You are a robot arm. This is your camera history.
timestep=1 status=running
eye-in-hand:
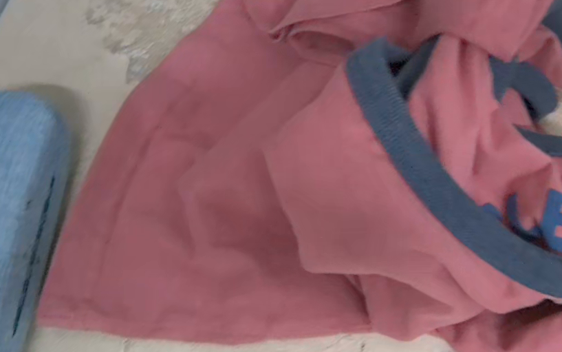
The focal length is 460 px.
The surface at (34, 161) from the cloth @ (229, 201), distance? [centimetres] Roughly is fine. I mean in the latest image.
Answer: 10
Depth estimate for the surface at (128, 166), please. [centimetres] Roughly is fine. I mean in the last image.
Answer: 30
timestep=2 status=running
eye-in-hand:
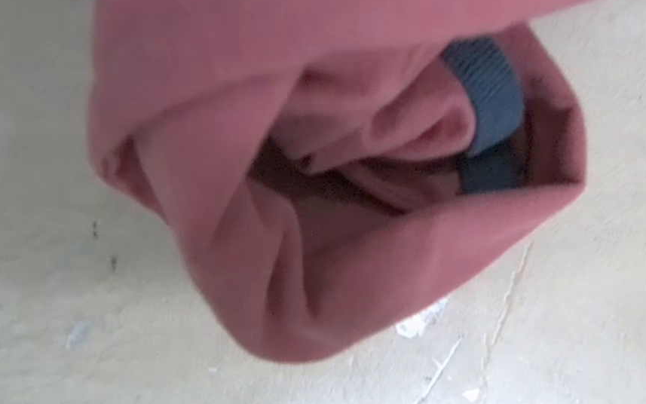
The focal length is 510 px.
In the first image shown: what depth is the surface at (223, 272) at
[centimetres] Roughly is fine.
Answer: 26
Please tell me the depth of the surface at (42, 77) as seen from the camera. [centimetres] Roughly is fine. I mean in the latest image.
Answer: 17
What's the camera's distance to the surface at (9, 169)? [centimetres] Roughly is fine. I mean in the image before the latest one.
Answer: 27
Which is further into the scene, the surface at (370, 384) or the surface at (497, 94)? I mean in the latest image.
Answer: surface at (370, 384)
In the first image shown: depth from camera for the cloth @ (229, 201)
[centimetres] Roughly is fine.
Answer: 26
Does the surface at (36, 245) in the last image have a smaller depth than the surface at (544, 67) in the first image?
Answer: Yes
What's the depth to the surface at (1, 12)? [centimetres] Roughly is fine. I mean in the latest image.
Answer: 17
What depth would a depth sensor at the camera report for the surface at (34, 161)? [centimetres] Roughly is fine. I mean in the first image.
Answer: 28
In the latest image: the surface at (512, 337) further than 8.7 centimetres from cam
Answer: Yes
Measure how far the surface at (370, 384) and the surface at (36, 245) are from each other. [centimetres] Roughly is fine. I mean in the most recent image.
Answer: 11
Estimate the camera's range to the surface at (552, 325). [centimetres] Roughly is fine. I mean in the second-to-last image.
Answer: 19
